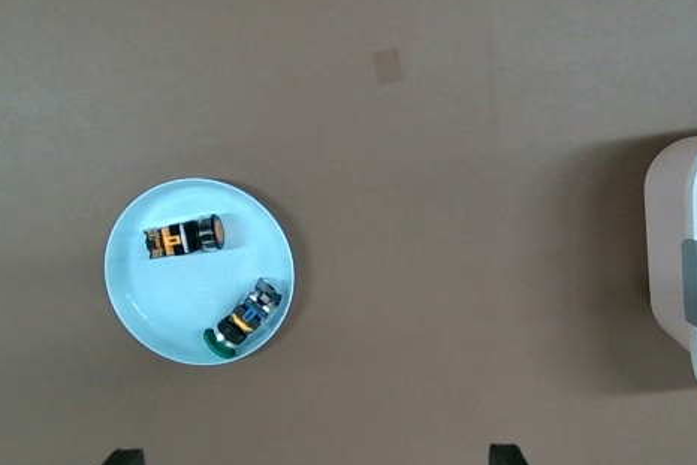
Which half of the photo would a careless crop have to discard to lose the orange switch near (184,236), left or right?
left
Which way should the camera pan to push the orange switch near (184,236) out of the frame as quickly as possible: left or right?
right
